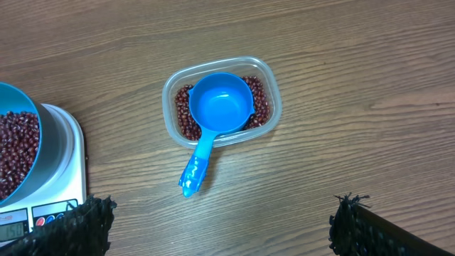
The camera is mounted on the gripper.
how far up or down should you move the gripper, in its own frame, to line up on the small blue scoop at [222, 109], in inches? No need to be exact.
down by 2

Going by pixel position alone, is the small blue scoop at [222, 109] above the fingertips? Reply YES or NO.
YES

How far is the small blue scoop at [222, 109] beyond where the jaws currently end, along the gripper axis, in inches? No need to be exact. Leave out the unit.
11

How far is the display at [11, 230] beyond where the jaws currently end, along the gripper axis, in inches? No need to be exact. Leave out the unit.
7

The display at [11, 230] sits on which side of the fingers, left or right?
left

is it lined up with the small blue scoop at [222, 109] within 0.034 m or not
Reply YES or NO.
NO

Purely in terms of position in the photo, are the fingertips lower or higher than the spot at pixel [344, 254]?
higher

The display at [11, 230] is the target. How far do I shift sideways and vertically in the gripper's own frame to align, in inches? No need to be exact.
left by 12 and down by 8

